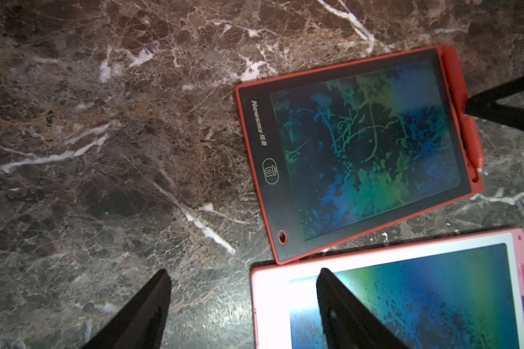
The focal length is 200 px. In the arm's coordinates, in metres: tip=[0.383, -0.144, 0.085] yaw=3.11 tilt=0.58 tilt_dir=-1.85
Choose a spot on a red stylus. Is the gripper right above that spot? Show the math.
Red stylus: pixel (473, 141)
Where the gripper would land: (230, 242)
Gap right in the picture ≈ 0.240 m
Gap up in the picture ≈ 0.083 m
Picture right, in the arm's axes = (cos(yaw), sin(yaw)) = (cos(3.11), sin(3.11)) = (-1.000, 0.032)
Picture up, in the arm's axes = (-sin(yaw), cos(yaw)) = (-0.032, -1.000)
Move = gap right × picture right + gap up × picture up = 0.240 × (-1.000, 0.032) + 0.083 × (-0.032, -1.000) = (-0.243, -0.075) m
Target = tip + move = (0.383, -0.144) + (-0.243, -0.075) = (0.140, -0.219) m
Length of the move = √((-0.243)² + (-0.075)²) = 0.254 m
Lined up (within 0.02 m)? 0.254 ≥ 0.02, so no
